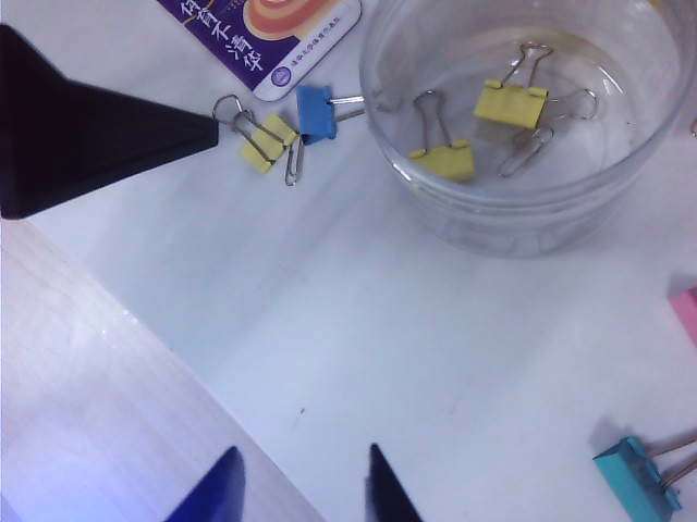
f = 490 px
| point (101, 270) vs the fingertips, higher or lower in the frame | Higher. |
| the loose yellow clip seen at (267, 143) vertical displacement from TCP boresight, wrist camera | Up: 0.5 cm. |
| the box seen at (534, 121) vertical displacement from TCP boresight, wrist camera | Up: 2.6 cm. |
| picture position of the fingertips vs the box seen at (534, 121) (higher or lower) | Lower. |
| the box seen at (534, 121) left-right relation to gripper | Right. |
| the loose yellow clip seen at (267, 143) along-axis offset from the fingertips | 17.0 cm. |
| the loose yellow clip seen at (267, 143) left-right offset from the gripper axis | Left: 3.7 cm. |
